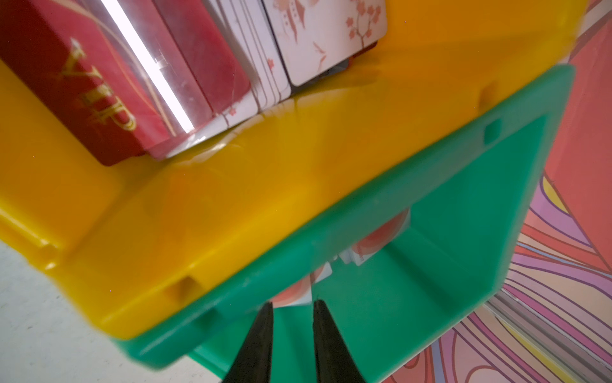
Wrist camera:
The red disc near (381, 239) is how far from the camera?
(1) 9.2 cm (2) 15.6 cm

2

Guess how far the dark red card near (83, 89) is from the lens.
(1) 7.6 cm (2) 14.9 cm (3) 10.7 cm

1

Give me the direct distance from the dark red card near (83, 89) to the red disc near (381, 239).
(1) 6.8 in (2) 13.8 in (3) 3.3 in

1

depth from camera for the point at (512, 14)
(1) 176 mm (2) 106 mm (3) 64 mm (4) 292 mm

3

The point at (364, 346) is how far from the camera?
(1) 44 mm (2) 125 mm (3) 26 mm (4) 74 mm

2

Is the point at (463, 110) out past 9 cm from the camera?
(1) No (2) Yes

1

